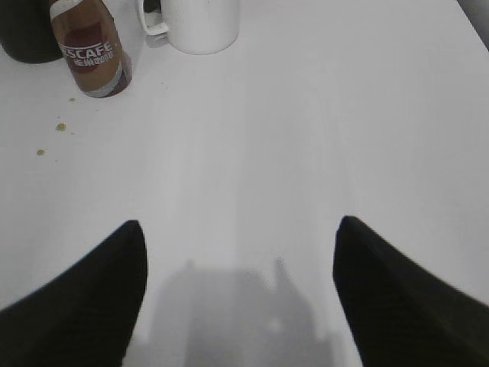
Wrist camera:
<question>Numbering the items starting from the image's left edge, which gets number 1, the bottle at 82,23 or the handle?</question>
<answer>the bottle</answer>
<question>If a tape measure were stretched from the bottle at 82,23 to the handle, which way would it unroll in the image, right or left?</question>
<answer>right</answer>
